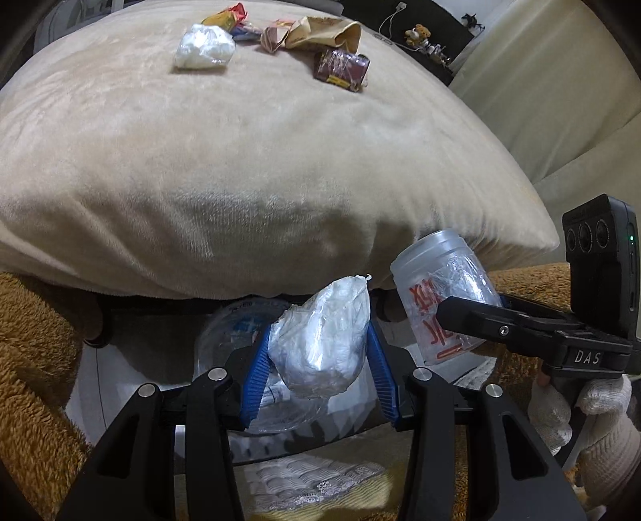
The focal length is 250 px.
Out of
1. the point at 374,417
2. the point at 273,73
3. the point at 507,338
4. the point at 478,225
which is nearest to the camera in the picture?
the point at 507,338

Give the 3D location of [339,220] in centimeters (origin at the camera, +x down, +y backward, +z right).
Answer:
(-3.3, -17.3, 1.3)

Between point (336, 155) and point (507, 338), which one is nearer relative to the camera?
point (507, 338)

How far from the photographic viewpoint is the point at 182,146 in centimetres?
11.7

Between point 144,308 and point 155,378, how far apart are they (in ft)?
0.52

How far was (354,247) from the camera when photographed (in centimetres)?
20.0

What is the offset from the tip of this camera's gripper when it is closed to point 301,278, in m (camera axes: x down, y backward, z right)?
(-0.025, -0.097, -0.018)

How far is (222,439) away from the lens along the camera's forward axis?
0.05 m

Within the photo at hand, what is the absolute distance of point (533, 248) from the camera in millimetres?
378

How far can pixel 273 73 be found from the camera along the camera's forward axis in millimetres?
183

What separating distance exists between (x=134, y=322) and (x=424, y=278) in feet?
1.87

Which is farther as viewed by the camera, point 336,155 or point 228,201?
point 336,155

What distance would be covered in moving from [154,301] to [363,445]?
51.1cm

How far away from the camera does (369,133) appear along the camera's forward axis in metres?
0.20

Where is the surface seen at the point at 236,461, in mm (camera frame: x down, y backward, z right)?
(422, -393, -185)

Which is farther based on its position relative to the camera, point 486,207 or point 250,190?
point 486,207

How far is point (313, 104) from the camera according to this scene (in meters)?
0.18

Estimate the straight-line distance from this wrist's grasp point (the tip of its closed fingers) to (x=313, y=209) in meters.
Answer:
0.08

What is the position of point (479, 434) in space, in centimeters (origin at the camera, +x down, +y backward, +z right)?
(5.1, -5.1, 4.8)

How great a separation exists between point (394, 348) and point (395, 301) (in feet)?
1.60

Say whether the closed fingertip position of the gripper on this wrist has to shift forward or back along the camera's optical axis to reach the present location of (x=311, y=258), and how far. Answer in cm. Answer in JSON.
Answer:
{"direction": "forward", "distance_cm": 6.8}

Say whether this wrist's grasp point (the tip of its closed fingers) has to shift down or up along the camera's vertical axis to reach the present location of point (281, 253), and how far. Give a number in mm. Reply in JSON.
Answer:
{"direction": "up", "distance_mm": 45}

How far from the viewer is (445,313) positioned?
0.12 metres

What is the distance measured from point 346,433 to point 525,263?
0.60 metres

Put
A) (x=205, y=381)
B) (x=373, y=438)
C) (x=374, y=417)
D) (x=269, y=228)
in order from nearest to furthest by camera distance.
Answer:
(x=205, y=381), (x=269, y=228), (x=373, y=438), (x=374, y=417)

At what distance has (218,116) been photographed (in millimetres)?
136

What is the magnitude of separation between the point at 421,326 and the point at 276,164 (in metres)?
0.13
